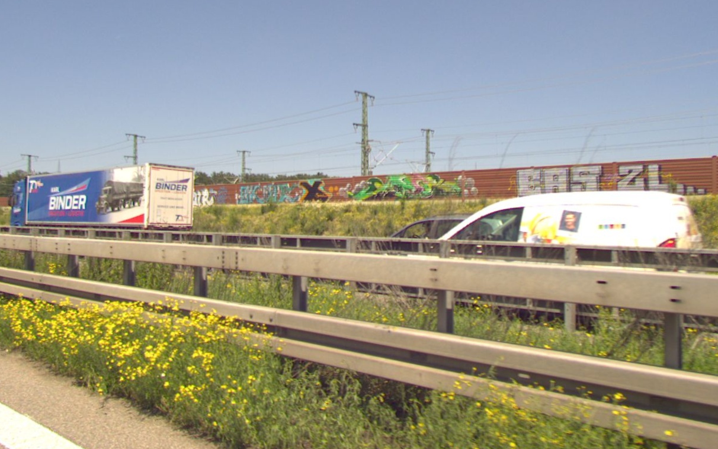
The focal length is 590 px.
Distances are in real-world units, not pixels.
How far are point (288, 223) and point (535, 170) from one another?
18.7 meters

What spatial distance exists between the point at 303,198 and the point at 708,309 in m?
49.4

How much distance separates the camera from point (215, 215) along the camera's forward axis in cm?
2699

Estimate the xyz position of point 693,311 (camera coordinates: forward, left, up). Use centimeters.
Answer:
(298, -162, -41)

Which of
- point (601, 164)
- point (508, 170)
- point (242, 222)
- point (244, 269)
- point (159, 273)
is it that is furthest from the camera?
point (242, 222)

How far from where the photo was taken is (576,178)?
121 ft

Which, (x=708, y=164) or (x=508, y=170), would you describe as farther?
(x=508, y=170)

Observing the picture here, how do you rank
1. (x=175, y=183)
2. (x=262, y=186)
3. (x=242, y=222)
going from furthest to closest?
(x=262, y=186), (x=242, y=222), (x=175, y=183)

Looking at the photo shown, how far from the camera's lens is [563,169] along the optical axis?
37.5 meters

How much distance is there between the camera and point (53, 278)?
897 centimetres

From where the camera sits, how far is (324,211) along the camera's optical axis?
47.1 metres

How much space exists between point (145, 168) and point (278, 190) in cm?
2700

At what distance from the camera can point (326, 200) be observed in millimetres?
49735

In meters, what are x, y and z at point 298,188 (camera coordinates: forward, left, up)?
(52.06, 5.37, 3.12)

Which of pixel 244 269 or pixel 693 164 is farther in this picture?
pixel 693 164

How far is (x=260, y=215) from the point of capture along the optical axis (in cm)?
5193

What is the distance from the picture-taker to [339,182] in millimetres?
49010

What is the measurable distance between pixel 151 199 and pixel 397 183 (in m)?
22.6

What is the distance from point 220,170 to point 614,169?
23.1 meters

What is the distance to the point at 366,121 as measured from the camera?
5914 cm

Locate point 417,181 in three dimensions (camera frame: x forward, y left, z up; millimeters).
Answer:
(44187, -4345, 3112)

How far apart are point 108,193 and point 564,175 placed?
2680 centimetres

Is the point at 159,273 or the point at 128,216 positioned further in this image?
the point at 128,216
